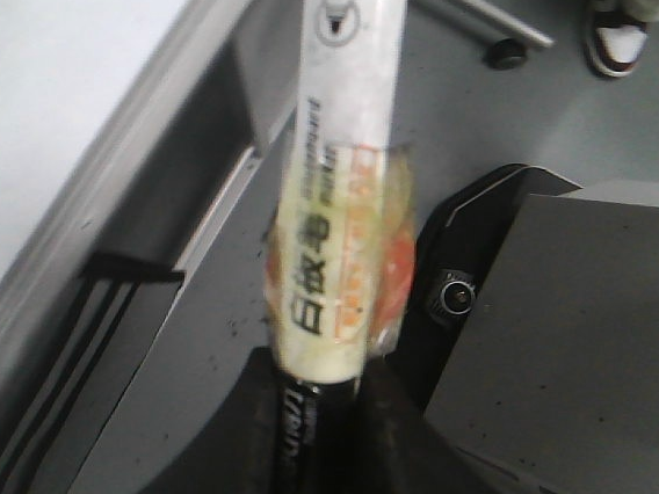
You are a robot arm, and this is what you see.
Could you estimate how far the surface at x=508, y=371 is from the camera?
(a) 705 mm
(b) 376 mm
a
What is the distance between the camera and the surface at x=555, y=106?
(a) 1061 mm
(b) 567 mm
a
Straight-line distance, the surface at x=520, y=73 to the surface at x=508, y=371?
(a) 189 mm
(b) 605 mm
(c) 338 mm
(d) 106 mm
b
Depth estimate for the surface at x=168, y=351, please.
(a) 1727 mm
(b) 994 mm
b
